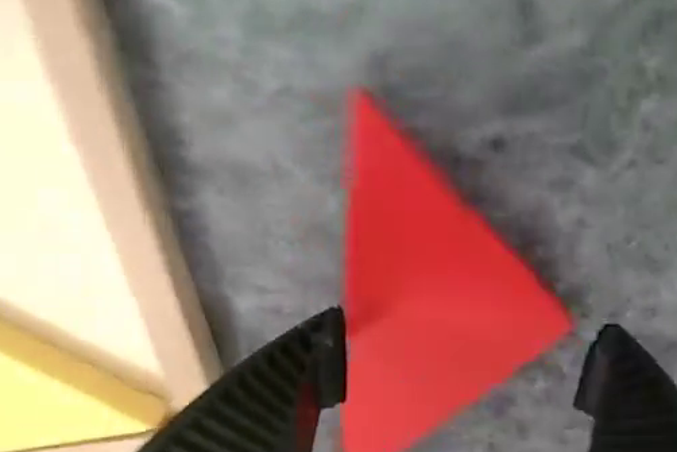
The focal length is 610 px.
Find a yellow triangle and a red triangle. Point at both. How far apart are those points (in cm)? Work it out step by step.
Yellow triangle: at (24, 394), depth ≈ 13.9 cm
Red triangle: at (447, 312), depth ≈ 13.4 cm
Difference across the image ≈ 9.7 cm
Depth difference = 13.9 − 13.4 = 0.5 cm
Distance = √(difference across the image² + depth difference²) = √(9.7² + 0.5²) = 9.7 cm
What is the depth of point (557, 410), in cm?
14.8
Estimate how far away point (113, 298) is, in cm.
13.8
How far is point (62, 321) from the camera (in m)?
0.141
